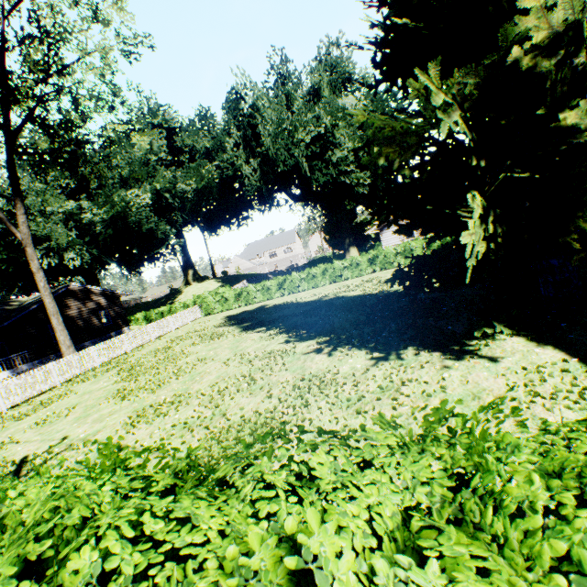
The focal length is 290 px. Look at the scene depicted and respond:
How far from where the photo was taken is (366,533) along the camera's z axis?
104cm

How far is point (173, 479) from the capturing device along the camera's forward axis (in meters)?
2.05

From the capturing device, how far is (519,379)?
5.10 meters

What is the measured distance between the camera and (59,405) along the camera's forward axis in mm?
12102

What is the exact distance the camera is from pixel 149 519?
1493 millimetres

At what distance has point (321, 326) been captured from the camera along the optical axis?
12703 mm

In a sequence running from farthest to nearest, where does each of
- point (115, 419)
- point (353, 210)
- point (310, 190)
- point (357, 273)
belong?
1. point (353, 210)
2. point (310, 190)
3. point (357, 273)
4. point (115, 419)

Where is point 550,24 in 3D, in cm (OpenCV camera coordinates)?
(432, -453, 493)

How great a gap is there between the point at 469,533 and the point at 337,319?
11.9 metres

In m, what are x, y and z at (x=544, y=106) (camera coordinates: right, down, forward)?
(5.54, -4.12, 6.48)

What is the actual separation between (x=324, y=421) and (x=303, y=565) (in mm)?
4926

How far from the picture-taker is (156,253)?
41281 mm

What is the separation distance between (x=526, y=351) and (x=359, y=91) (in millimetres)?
41720

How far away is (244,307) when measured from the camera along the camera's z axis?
2808 cm

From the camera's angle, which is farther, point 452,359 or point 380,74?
point 380,74

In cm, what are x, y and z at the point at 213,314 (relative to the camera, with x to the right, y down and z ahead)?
(-807, 207, 2950)

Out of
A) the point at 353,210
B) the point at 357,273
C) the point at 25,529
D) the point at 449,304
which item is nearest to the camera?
the point at 25,529

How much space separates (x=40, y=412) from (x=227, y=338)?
26.6ft

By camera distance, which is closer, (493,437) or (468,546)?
(468,546)

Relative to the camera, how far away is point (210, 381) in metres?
9.71

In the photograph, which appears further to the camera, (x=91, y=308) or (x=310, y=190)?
(x=310, y=190)

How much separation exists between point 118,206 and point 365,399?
34434 millimetres

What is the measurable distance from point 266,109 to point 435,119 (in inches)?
1131
